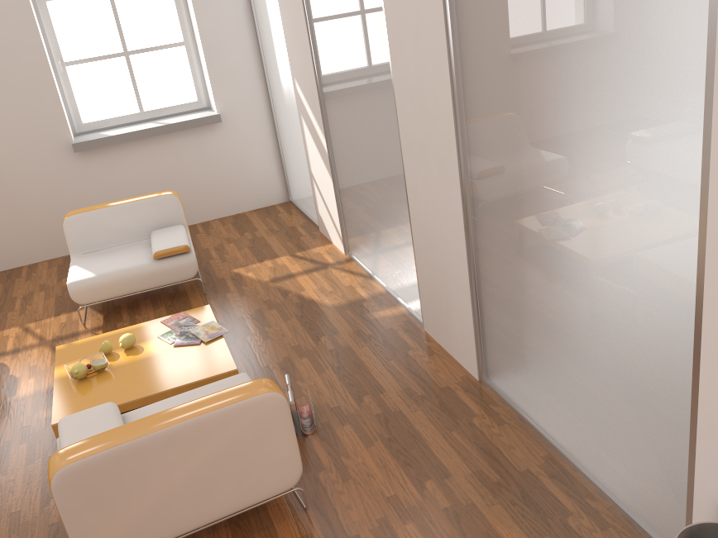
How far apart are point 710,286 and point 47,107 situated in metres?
5.95

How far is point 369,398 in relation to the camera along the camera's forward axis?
3901mm

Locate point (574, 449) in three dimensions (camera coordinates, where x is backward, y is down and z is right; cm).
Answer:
(-312, 78, 93)

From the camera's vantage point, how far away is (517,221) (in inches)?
121

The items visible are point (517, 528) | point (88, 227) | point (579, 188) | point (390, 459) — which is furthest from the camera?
point (88, 227)

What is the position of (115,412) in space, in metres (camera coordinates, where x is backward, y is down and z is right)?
(-3.34, 0.65, -1.11)

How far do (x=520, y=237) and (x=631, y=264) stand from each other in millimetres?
720

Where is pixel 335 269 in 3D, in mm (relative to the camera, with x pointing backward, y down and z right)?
(-5630, 7, -180)

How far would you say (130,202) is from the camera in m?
5.79

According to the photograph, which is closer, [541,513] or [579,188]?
[579,188]

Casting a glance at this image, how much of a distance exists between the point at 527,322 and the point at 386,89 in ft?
5.36

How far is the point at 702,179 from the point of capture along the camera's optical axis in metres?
2.00

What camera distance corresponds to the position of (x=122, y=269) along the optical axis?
5308mm

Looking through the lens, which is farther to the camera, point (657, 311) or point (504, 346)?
point (504, 346)

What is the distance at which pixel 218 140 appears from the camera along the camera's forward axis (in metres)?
7.06

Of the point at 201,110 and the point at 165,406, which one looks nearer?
the point at 165,406

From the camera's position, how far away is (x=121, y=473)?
2699 millimetres

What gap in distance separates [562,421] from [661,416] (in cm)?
72

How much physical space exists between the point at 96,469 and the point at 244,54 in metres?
5.04

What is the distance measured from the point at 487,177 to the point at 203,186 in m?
4.45

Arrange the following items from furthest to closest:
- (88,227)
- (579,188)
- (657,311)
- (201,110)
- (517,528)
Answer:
1. (201,110)
2. (88,227)
3. (517,528)
4. (579,188)
5. (657,311)

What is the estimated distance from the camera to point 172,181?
23.1 feet

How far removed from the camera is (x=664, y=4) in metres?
1.99
